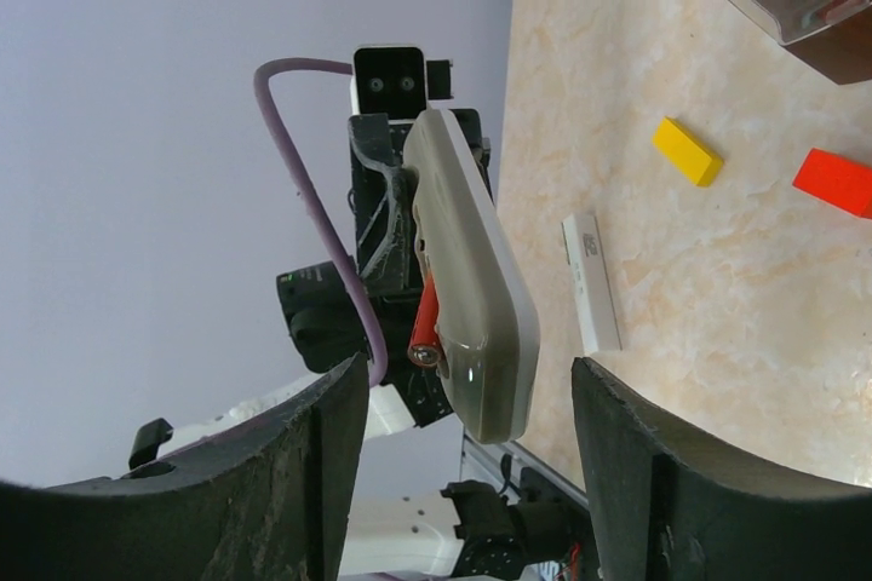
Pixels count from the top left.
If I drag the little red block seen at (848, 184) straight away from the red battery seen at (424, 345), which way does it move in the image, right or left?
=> right
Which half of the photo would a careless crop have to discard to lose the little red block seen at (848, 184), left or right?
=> right
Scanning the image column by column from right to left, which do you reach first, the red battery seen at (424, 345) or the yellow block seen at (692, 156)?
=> the yellow block
